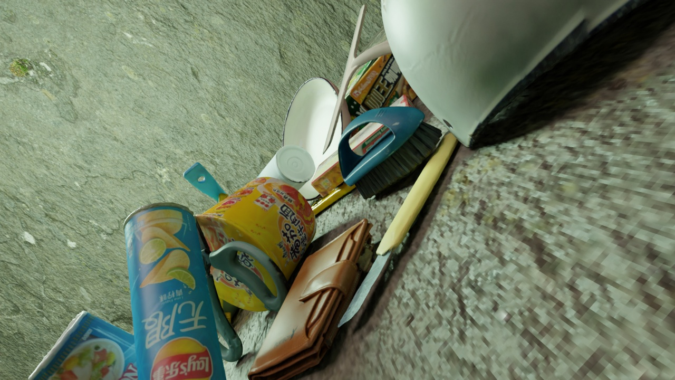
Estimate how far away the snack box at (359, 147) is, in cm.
62.3
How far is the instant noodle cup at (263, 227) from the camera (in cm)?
57.5
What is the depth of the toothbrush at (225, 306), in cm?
63.5
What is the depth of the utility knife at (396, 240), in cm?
38.2
